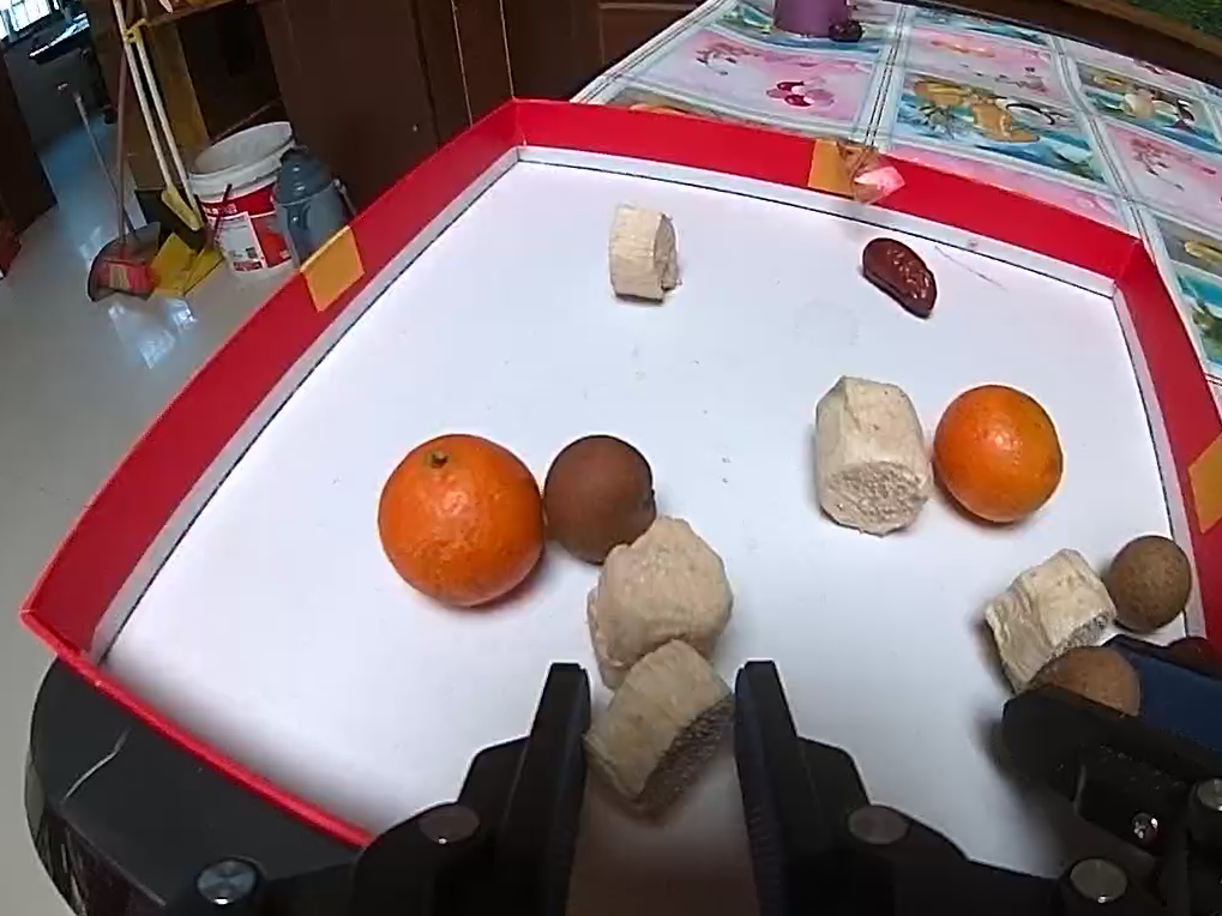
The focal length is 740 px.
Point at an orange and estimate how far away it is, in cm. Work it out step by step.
Location: (461, 510)
Edge pixels: (402, 460), (523, 581)
Span in pixels = sqrt((523 - 402)^2 + (581 - 460)^2) = 171 px
Actual span ≈ 3.3 cm
Distance from the camera = focal length * actual span / span in pixels = 740 * 3.3 / 171 = 14.3 cm
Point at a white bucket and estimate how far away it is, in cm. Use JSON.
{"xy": [234, 174], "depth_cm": 140.7}
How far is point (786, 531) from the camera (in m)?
0.165
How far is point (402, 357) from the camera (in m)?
0.202
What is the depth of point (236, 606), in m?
0.150
